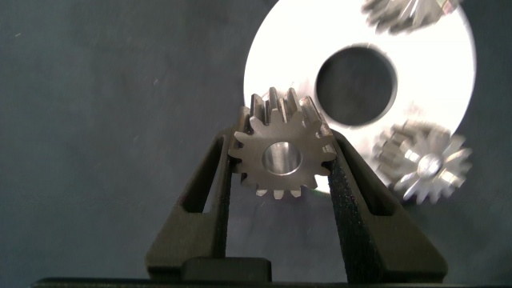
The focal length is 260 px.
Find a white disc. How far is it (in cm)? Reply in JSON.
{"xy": [310, 28], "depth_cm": 15.3}
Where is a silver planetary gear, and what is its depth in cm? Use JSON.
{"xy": [286, 117], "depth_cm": 9.8}
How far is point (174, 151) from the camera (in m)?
0.179
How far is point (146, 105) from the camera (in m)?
0.171
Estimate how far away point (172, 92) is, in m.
0.169
